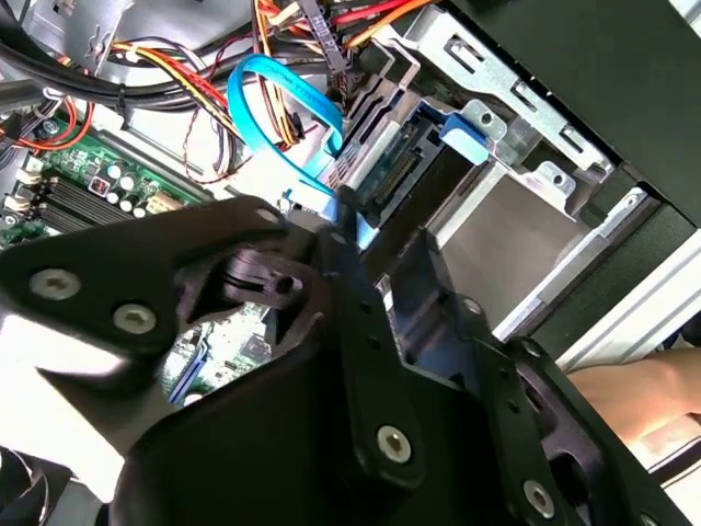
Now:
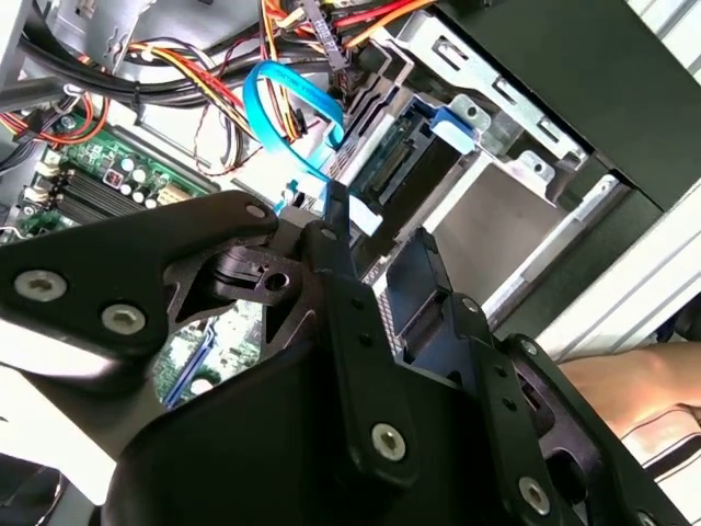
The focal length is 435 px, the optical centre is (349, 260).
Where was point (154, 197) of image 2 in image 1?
[143, 206]
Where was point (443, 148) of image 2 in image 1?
[452, 157]
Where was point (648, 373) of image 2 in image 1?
[659, 383]
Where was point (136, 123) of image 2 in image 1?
[123, 127]
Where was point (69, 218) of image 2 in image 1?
[53, 228]
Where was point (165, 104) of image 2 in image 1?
[153, 108]
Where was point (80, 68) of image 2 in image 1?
[60, 70]
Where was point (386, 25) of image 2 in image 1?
[392, 22]
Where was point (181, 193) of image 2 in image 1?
[171, 201]
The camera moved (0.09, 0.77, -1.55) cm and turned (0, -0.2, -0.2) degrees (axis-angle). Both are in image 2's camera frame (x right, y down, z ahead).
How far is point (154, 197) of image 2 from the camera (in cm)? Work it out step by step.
Same point in image 1: (143, 206)
Lens distortion: small
Corrected for the turn = (143, 206) rotated by (0, 0.2, 0.2) degrees = (145, 205)
Parallax in x = 145 - 154 = -9 px, too small to triangulate
Depth by eye: about 30.0 cm
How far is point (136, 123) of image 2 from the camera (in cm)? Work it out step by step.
Same point in image 1: (123, 127)
Lens distortion: small
Corrected for the turn = (123, 127) rotated by (0, 0.2, 0.2) degrees = (125, 126)
Parallax in x = 125 - 136 = -11 px
Pixels from centre = 125 - 349 = -224 px
Depth = (focal length * move right - pixels from centre * move ahead) / parallax = (435 * 0.09 - (-224) * (-1.55)) / (-11) = (39.15 - 347.2) / (-11) = -308.05 / (-11) = 28.0 cm
